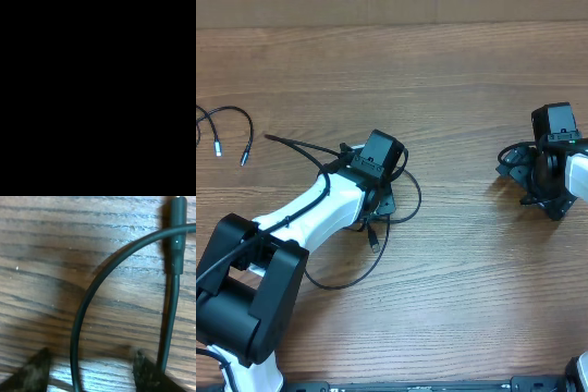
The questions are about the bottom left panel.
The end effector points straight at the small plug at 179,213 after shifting 4.2 centimetres to the right and 7.0 centimetres up.
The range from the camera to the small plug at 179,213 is 8.4 centimetres.
